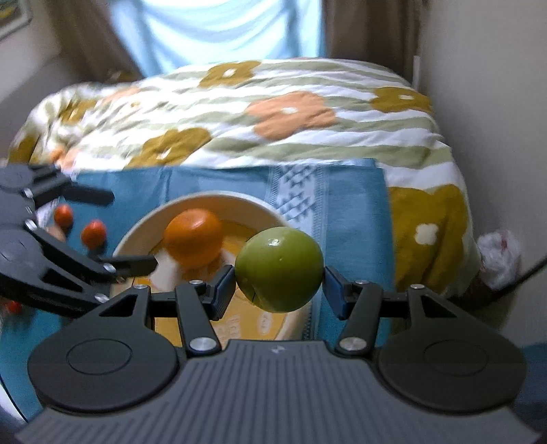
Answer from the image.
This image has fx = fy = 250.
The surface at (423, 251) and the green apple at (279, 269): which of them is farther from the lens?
The surface at (423, 251) is farther.

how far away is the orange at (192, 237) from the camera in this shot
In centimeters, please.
Estimated at 21.4 centimeters.

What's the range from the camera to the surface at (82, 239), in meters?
It's about 0.258 meters away.

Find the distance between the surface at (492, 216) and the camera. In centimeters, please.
Close to 56.8 centimeters.

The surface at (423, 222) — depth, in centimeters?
Roughly 44.8 centimeters from the viewpoint.

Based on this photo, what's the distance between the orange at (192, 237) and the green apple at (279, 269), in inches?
Looks like 4.7 inches.

